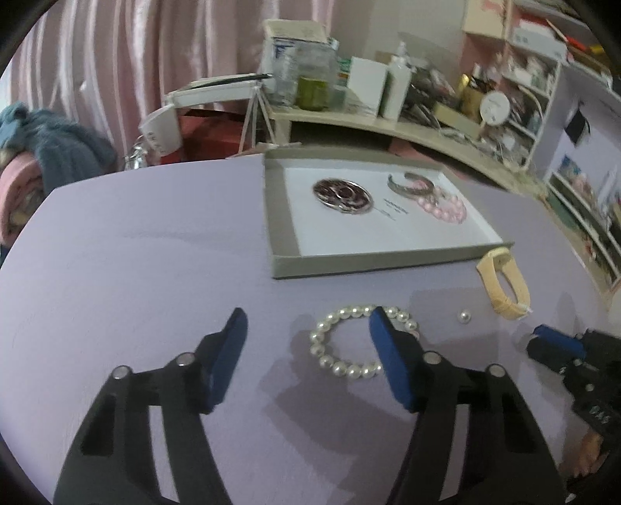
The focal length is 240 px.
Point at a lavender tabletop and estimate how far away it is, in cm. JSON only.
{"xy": [136, 252], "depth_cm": 18.4}
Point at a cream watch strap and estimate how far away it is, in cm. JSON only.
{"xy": [504, 279], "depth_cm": 21.2}
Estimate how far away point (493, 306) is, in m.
0.182
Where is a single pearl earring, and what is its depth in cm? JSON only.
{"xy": [463, 316], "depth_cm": 16.8}
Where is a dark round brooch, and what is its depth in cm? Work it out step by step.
Position in the image: (340, 193)
Edges: (313, 187), (372, 203)
Span in the image = √((372 - 313)² + (203 - 187)²) = 61 px
Actual span ≈ 7.2 cm
Depth = focal length × actual span / span in the image = 240 × 7.2 / 61 = 28.3 cm
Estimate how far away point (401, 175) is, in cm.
33.5
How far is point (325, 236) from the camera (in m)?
0.223
